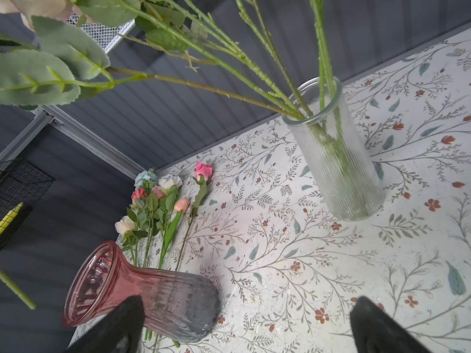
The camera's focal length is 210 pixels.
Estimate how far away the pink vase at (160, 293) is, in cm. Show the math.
Real size ≈ 22.2 cm
Opposite edges: (73, 281), (218, 301)
Apparent size = sqrt((218 - 73)^2 + (301 - 281)^2) = 146 px
Depth = focal length * real size / apparent size = 210 * 22.2 / 146 = 31.9 cm
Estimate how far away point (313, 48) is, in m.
0.497
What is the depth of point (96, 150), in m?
0.836
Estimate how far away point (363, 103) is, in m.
0.447
